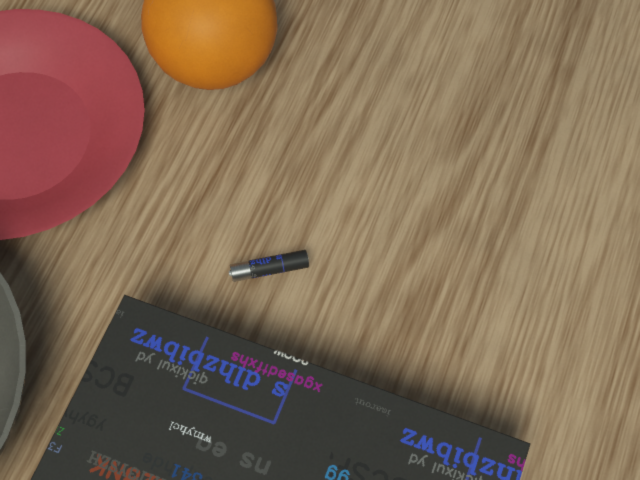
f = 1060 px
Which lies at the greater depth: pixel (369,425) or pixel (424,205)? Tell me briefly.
Of the pair pixel (369,425) and pixel (424,205), the one farther out is pixel (424,205).
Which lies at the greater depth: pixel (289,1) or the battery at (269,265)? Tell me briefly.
Of the pair pixel (289,1) and the battery at (269,265), the one farther out is pixel (289,1).
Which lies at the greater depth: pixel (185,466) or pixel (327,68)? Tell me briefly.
Of the pair pixel (185,466) and pixel (327,68), the one farther out is pixel (327,68).
